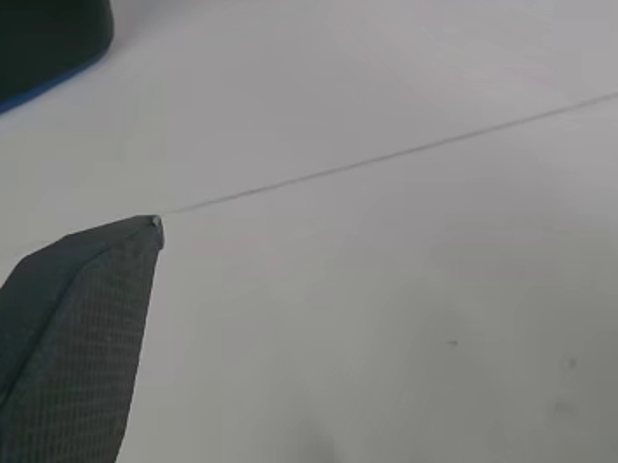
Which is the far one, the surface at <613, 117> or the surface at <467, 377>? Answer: The surface at <613, 117>
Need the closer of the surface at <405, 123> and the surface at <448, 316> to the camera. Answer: The surface at <448, 316>
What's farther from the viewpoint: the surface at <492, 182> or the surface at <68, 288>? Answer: The surface at <492, 182>
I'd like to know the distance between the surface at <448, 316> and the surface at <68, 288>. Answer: 14.6 cm
